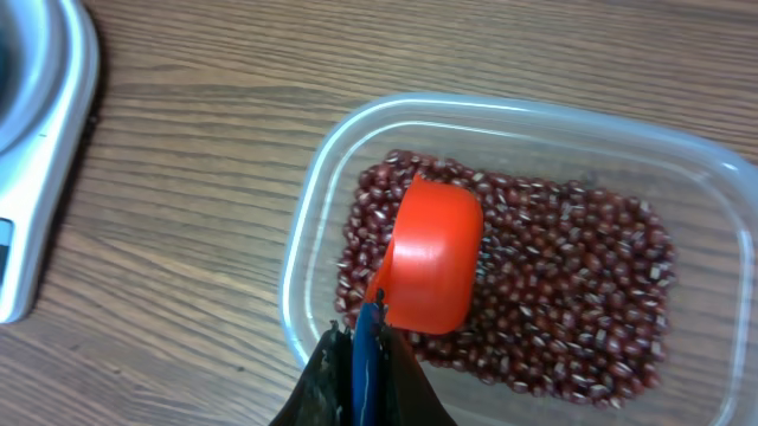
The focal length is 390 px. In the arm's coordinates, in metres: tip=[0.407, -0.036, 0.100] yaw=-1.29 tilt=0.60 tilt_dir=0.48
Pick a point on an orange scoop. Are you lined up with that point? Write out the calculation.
Orange scoop: at (424, 273)
Where the gripper would land if lowered vertically: (404, 310)
Offset right in the image ≈ 0.012 m
Offset up in the image ≈ 0.019 m
Image right, in the arm's axes = (cos(yaw), sin(yaw)) = (cos(-1.29), sin(-1.29)) = (0.277, -0.961)
Image up, in the arm's axes = (-sin(yaw), cos(yaw)) = (0.961, 0.277)
Move = offset right × image right + offset up × image up = 0.012 × (0.277, -0.961) + 0.019 × (0.961, 0.277) = (0.022, -0.006) m
Goal = tip + move = (0.407, -0.036) + (0.022, -0.006) = (0.429, -0.042) m
Distance to move = √(0.022² + (-0.006)²) = 0.023 m
Lined up (within 0.02 m)? 0.023 ≥ 0.02, so no
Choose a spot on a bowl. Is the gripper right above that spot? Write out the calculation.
Bowl: at (522, 137)
Where the gripper would land if lowered vertically: (404, 310)
Offset right in the image ≈ 0.048 m
Offset up in the image ≈ 0.067 m
Image right, in the arm's axes = (cos(yaw), sin(yaw)) = (cos(-1.29), sin(-1.29)) = (0.277, -0.961)
Image up, in the arm's axes = (-sin(yaw), cos(yaw)) = (0.961, 0.277)
Move = offset right × image right + offset up × image up = 0.048 × (0.277, -0.961) + 0.067 × (0.961, 0.277) = (0.078, -0.028) m
Goal = tip + move = (0.407, -0.036) + (0.078, -0.028) = (0.485, -0.064) m
Distance to move = √(0.078² + (-0.028)²) = 0.083 m
Lined up (within 0.02 m)? 0.083 ≥ 0.02, so no
